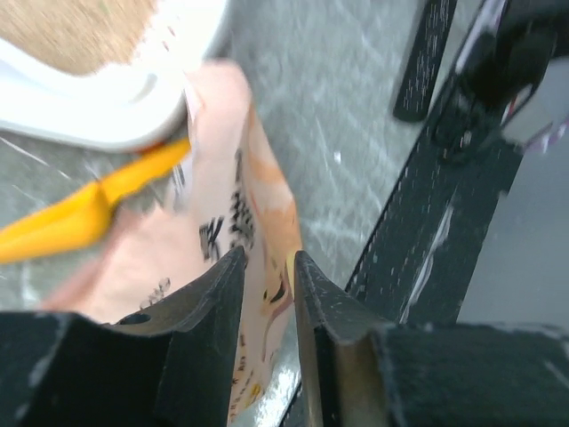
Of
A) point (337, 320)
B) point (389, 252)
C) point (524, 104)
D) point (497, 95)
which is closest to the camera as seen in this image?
point (337, 320)

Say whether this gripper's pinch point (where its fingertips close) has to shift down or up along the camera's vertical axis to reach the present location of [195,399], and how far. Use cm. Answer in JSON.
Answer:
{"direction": "down", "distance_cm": 2.0}

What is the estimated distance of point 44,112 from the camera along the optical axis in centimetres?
25.0

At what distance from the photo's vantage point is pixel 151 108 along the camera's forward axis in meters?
0.265

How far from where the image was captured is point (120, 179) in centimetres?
32.6

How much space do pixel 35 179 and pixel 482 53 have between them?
556mm

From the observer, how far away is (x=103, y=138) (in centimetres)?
25.8

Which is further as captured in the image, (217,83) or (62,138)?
(62,138)

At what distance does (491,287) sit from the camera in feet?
1.238

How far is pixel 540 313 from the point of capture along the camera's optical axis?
1.238 ft

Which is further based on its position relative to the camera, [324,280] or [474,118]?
[474,118]

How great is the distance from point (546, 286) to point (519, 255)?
0.142 feet

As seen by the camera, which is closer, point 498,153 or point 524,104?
point 498,153

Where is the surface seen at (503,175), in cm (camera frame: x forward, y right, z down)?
(41.7, 26.7, -4.8)

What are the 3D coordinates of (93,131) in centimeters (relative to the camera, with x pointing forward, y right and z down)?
(25.6, -14.1, -6.3)

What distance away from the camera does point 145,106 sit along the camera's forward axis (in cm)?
26.3

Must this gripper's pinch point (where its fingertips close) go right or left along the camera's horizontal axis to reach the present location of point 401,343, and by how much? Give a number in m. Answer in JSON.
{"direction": "right", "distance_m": 0.017}

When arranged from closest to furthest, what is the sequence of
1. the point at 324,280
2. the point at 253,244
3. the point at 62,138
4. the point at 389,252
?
the point at 324,280 → the point at 253,244 → the point at 62,138 → the point at 389,252

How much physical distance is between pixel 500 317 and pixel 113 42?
52.5 cm

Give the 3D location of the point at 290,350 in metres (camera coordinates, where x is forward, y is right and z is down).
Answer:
(0.339, 0.007, 0.131)

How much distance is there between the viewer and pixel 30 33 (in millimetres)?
376

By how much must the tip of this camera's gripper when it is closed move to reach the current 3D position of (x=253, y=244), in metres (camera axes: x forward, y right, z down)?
(0.079, -0.013, 0.001)

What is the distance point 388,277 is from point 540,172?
246 mm

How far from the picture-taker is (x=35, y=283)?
0.326 metres

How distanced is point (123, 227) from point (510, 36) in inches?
16.58

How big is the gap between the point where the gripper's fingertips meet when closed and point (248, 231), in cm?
7.6

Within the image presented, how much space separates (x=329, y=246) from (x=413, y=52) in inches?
10.61
